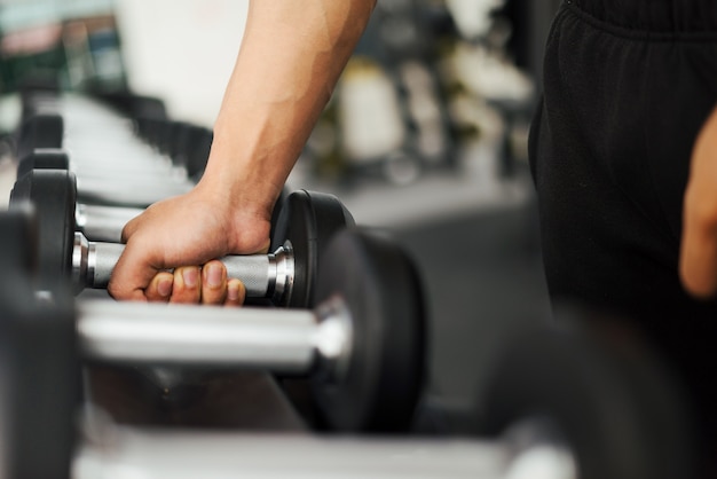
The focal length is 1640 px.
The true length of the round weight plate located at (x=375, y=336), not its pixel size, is 12.4 cm.
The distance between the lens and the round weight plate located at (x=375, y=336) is 104.0 cm.
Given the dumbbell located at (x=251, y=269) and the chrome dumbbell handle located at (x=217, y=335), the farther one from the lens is the dumbbell.
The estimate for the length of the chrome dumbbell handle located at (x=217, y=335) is 17.4 cm.
